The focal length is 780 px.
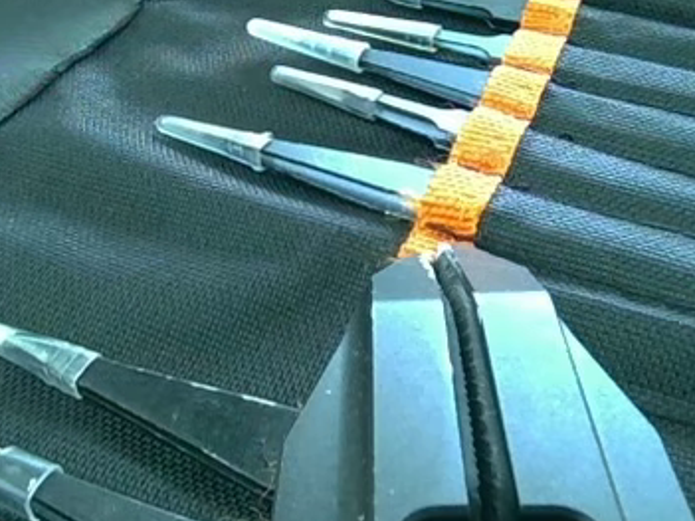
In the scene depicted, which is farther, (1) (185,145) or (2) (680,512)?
(1) (185,145)

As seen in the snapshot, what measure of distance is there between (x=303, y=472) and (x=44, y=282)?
8.2 centimetres

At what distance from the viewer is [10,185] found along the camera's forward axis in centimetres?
14.5

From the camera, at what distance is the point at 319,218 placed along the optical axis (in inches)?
5.22

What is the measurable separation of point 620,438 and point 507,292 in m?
0.021

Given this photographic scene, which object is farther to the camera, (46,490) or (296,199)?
(296,199)

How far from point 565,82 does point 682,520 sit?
10.6 cm

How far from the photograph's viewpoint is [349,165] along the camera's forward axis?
0.450 ft

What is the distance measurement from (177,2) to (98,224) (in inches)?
2.69

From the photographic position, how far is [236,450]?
0.107 m

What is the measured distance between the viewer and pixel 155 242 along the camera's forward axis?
135 mm

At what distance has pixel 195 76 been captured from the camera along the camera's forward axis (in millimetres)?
162

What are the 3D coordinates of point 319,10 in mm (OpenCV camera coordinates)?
(-6, -55, 174)

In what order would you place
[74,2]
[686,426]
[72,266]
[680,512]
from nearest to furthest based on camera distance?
1. [680,512]
2. [686,426]
3. [72,266]
4. [74,2]

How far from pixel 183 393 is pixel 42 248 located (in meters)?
0.042

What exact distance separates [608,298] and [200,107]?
0.086 meters

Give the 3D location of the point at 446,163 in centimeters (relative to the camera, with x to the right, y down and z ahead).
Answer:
(1.7, -1.7, 13.8)

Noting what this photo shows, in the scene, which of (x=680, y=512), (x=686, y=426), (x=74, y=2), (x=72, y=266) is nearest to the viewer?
(x=680, y=512)

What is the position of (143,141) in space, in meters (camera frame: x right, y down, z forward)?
(-0.038, -0.022, 0.148)

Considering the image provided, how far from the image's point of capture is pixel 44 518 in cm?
10.4

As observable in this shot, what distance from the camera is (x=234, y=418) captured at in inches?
4.35

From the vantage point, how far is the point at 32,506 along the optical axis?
0.344ft

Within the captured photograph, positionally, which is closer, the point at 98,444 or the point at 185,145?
the point at 98,444
